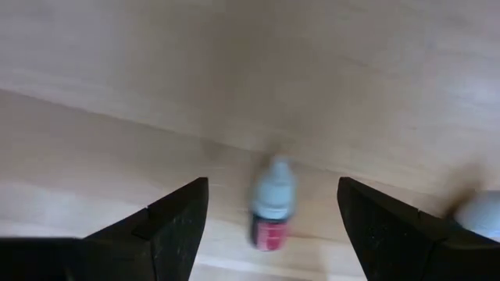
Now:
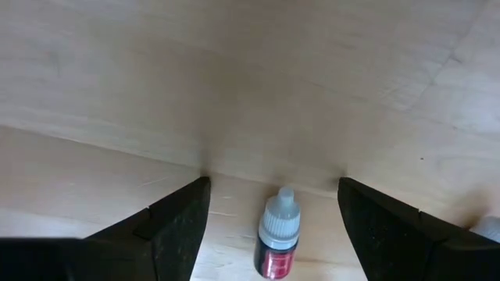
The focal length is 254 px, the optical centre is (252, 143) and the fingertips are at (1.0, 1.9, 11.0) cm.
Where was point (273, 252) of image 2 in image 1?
[266, 222]
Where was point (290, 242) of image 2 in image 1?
[284, 211]
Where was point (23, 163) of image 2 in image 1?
[22, 131]
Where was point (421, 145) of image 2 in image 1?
[416, 115]
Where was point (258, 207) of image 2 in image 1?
[252, 177]
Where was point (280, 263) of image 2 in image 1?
[274, 233]
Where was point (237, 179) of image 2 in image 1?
[232, 148]
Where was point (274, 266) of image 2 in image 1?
[268, 237]
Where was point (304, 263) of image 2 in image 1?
[298, 239]
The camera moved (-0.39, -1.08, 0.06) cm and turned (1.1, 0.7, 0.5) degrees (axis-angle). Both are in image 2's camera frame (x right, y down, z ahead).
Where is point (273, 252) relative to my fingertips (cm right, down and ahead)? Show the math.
Match in image 1: (266, 222)
Lens distortion: small
With the camera's turn undone = (266, 222) rotated by (-1.1, -0.7, -0.5) degrees = (264, 227)
Parallax in y = 227 - 252 = -25 px
Pixels from centre = 227 - 143 = 84 px
Depth = (focal length · move down - pixels from centre · move ahead) / parallax = (254 · (-1.08) - 84 · 0.06) / (-25) = (-274.32 - 5.04) / (-25) = -279.36 / (-25) = 11.2 cm
Right of the camera = (x - centre x) · depth / focal length = (273 - 252) · 11.2 / 254 = 0.9 cm
Down from the camera = (y - centre y) · depth / focal length = (252 - 143) · 11.2 / 254 = 4.8 cm
Offset = (right, down, depth) - fingertips = (0.9, 4.8, 11.2) - (1.0, 1.9, 11.0) = (-0.1, 2.9, 0.2) cm
Would closing now pinch that exact spot? no
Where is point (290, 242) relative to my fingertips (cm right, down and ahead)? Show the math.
Match in image 1: (284, 211)
Lens distortion: small
With the camera's turn undone = (284, 211) rotated by (-1.1, -0.7, -0.5) degrees = (282, 216)
Parallax in y = 216 - 242 = -26 px
Pixels from centre = 216 - 143 = 73 px
Depth = (focal length · move down - pixels from centre · move ahead) / parallax = (254 · (-1.08) - 73 · 0.06) / (-26) = (-274.32 - 4.38) / (-26) = -278.7 / (-26) = 10.7 cm
Right of the camera = (x - centre x) · depth / focal length = (290 - 252) · 10.7 / 254 = 1.6 cm
Down from the camera = (y - centre y) · depth / focal length = (242 - 143) · 10.7 / 254 = 4.2 cm
Offset = (right, down, depth) - fingertips = (1.6, 4.2, 10.7) - (1.0, 1.9, 11.0) = (0.6, 2.3, -0.3) cm
Would closing now pinch that exact spot? no
